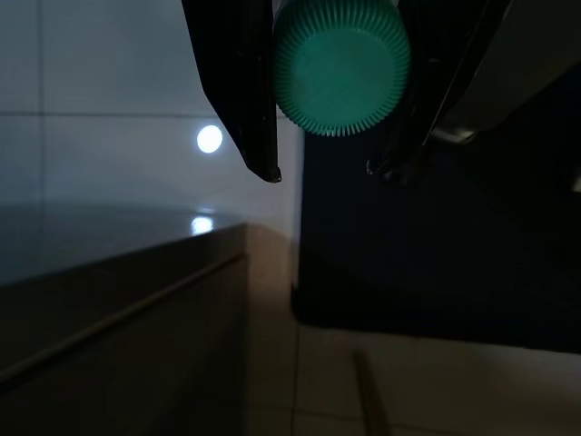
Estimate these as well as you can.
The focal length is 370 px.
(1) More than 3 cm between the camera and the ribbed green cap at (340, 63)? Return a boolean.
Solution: True
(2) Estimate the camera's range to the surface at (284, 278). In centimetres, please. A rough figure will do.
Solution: ~72 cm.
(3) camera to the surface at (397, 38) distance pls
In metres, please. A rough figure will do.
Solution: ~0.07 m.
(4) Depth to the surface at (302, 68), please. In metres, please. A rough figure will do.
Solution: ~0.08 m.
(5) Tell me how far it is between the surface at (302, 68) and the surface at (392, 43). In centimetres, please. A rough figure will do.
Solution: ~2 cm.
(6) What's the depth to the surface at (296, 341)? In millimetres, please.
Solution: ~730 mm.
